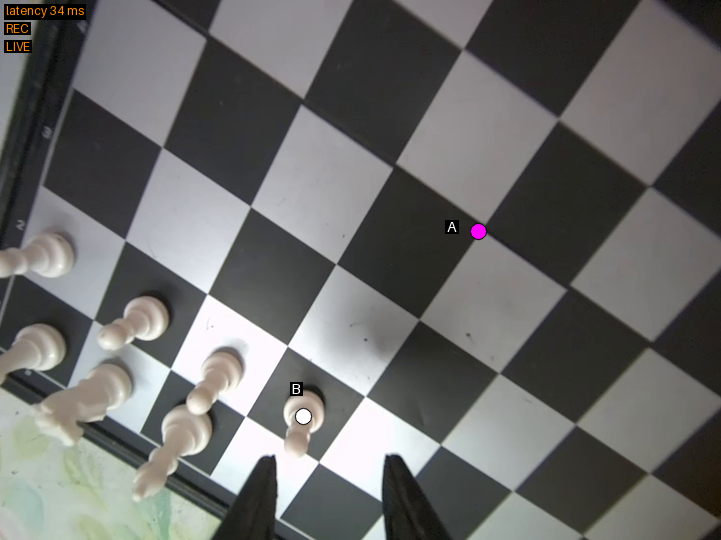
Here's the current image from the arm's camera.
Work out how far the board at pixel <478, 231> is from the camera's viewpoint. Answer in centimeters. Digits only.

11.0

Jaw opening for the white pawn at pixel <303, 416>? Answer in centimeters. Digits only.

1.4

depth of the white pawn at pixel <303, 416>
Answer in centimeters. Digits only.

12.0

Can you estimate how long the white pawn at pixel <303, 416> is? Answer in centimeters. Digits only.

2.3

